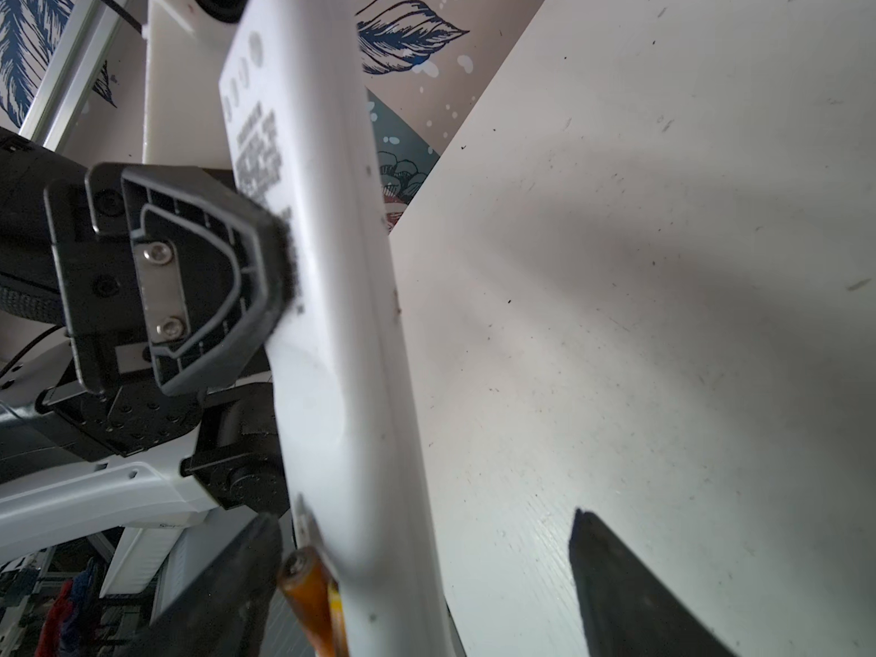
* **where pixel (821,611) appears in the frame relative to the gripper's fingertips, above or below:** below
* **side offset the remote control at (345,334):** 1.4 centimetres to the left
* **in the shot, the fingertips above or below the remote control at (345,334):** below
